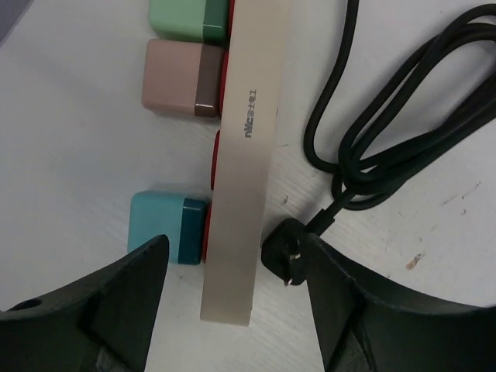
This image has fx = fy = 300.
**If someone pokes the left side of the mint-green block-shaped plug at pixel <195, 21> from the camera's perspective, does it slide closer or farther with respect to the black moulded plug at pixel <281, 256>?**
closer

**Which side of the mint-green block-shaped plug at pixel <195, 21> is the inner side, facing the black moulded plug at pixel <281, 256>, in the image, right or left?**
right

